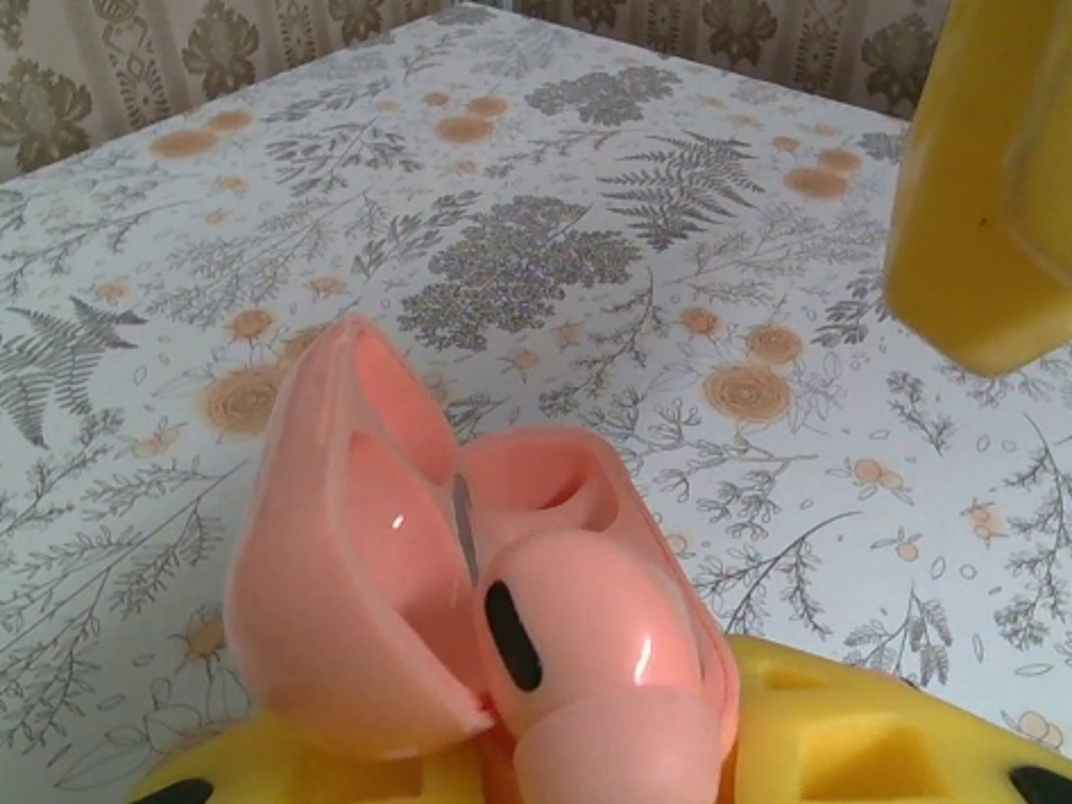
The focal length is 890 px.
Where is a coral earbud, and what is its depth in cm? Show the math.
Location: (583, 623)
Endpoints: (505, 724), (702, 670)
Size in pixels = √((702 − 505)² + (724 − 670)²) = 204 px
True size ≈ 1.6 cm
Distance from the camera = focal length × true size / size in pixels = 890 × 1.6 / 204 = 7.0 cm
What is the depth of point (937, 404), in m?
0.407
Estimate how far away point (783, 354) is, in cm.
43.1
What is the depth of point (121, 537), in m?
0.328
